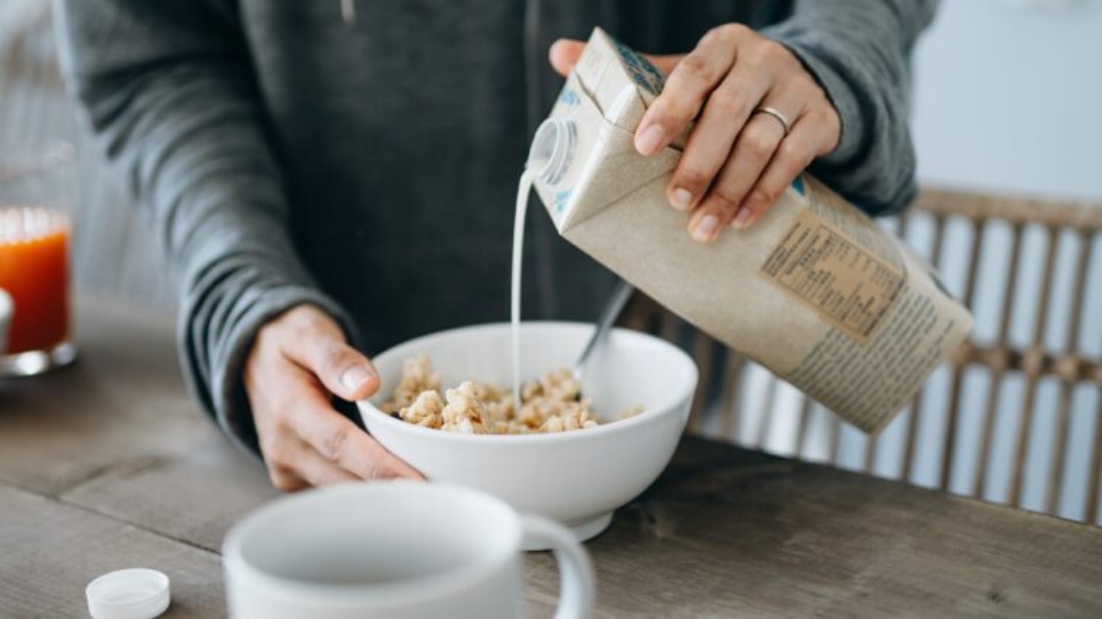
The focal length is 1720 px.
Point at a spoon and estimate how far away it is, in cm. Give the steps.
Location: (604, 324)
Edge pixels: (574, 378), (627, 282)
Size in pixels = √((627 - 574)² + (378 - 282)²) = 110 px
Real size ≈ 5.2 cm
Depth = focal length × real size / size in pixels = 1720 × 5.2 / 110 = 81.3 cm
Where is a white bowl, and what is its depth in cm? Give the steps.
Location: (553, 456)
Edge pixels: (361, 410), (684, 425)
Size in pixels = √((684 - 361)² + (425 - 410)²) = 323 px
Real size ≈ 13.8 cm
Depth = focal length × real size / size in pixels = 1720 × 13.8 / 323 = 73.5 cm
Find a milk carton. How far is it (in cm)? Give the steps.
Location: (755, 273)
Edge pixels: (545, 121), (925, 374)
Size in pixels = √((925 - 545)² + (374 - 121)²) = 457 px
Real size ≈ 19.8 cm
Depth = focal length × real size / size in pixels = 1720 × 19.8 / 457 = 74.5 cm
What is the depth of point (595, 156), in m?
0.710
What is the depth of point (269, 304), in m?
0.833
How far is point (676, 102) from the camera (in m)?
0.711
